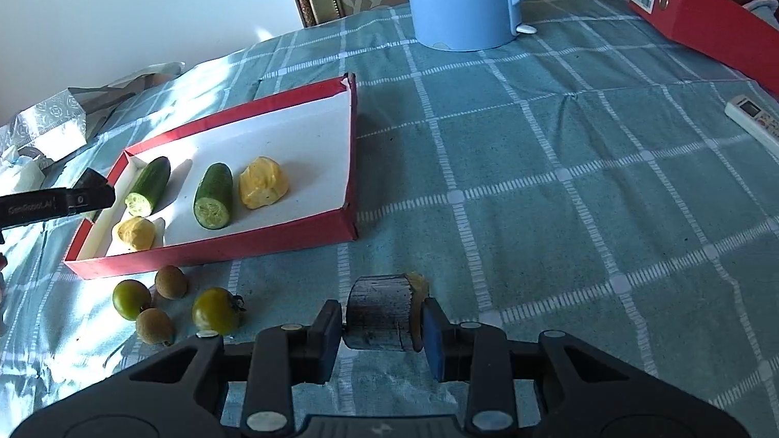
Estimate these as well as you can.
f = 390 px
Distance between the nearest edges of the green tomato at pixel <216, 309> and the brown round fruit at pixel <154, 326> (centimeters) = 3.0 centimeters
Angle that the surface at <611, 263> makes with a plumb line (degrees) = 90 degrees
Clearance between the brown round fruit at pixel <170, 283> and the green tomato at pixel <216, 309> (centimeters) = 4.3 centimeters
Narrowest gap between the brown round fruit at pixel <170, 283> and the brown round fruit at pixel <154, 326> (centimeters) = 1.7 centimeters
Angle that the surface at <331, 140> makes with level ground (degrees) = 3 degrees
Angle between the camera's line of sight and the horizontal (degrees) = 48 degrees
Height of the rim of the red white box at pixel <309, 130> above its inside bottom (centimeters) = 3.1 centimeters
